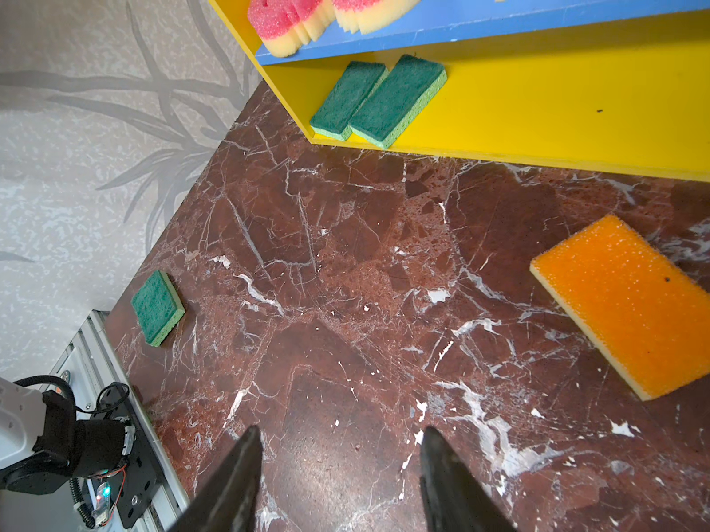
<question>Point (615, 444) — depth? Report lengths in inches. A rough figure will do.</question>
<answer>9 inches.</answer>
<question>Looking at this photo, what's the depth of the orange sponge at (645, 309)? Report lengths in inches. A rough figure will do.</question>
<answer>9 inches.</answer>
<question>What's the camera's distance to point (307, 75)? Report lengths in inches. A rough figure will do.</question>
<answer>17 inches.</answer>
<question>Report the depth value at point (131, 207). Report lengths in inches. A rough figure will do.</question>
<answer>23 inches.</answer>
